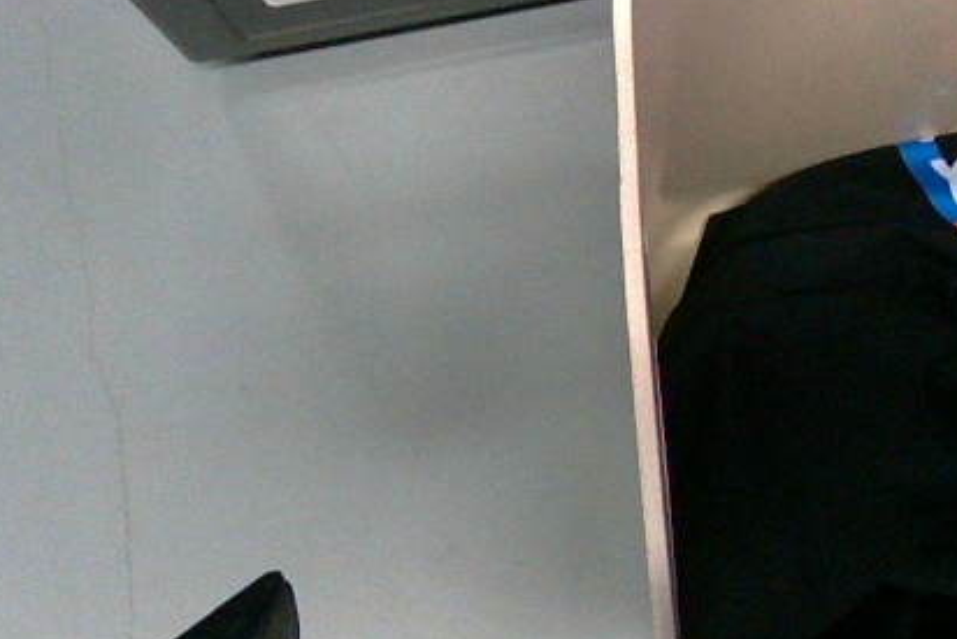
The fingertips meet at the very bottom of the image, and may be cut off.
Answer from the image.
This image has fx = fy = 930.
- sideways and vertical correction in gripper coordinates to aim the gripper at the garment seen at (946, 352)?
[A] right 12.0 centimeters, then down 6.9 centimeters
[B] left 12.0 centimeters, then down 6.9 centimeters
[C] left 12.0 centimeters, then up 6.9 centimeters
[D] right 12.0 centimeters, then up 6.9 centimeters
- A
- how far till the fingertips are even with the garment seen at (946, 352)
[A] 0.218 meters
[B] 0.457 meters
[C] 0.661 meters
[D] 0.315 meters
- A
